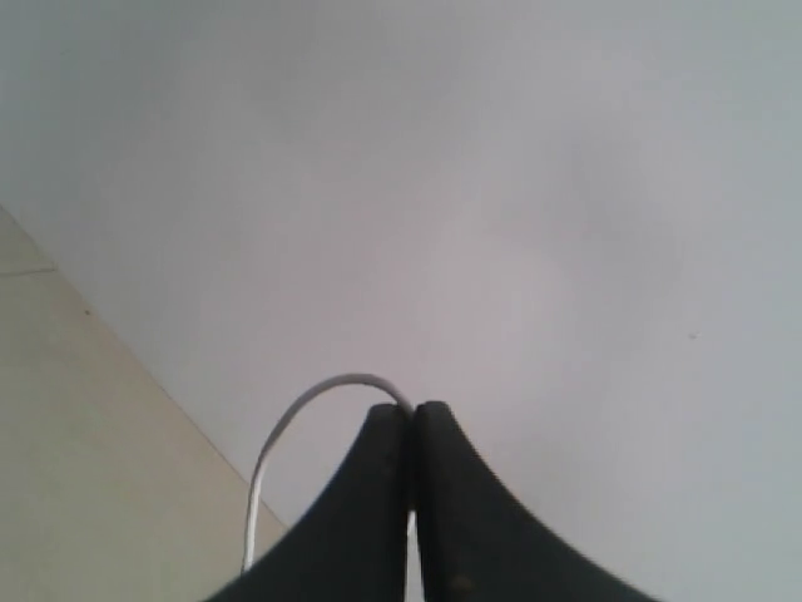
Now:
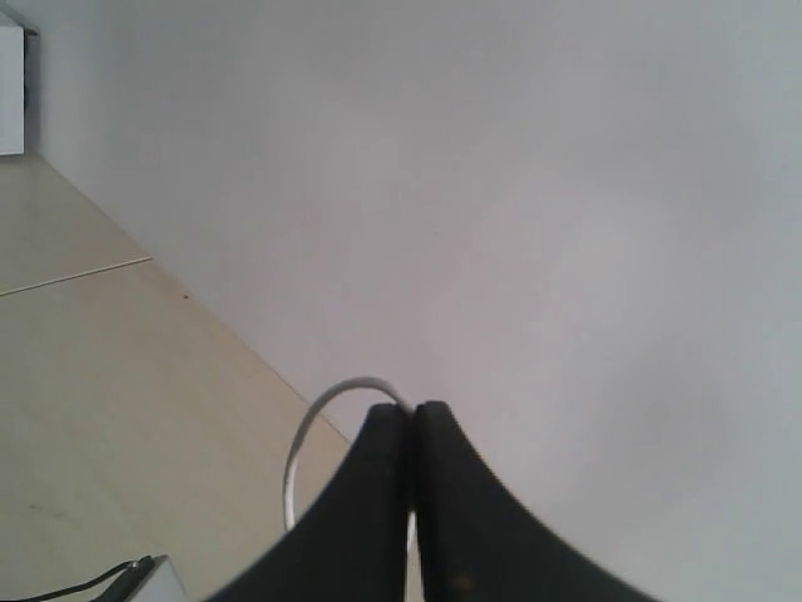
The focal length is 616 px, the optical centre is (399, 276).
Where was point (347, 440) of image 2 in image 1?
[240, 473]
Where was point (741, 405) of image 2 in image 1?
[607, 460]
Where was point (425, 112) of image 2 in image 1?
[354, 162]
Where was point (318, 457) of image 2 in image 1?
[208, 488]
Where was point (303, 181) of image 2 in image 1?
[228, 210]
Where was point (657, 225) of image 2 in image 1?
[548, 291]
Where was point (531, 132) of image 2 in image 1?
[448, 194]
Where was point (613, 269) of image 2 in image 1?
[508, 326]
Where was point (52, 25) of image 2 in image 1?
out of view
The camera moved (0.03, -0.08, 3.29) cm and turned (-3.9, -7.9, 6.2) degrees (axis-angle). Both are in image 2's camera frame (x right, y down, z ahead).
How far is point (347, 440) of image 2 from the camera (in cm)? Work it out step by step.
Same point in image 1: (240, 473)
Lens distortion: small
Without the rotation = (240, 473) rotated by (3.9, 7.9, -6.2) degrees = (349, 435)
Disparity in y = 435 - 440 = -5 px, too small to triangulate
Depth ~ 87.3 cm
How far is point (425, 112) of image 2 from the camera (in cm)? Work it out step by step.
Same point in image 1: (354, 162)
Lens distortion: small
Without the rotation = (354, 162) rotated by (3.9, 7.9, -6.2) degrees = (424, 119)
Disparity in y = 119 - 112 = 7 px, too small to triangulate
Depth ~ 63.9 cm
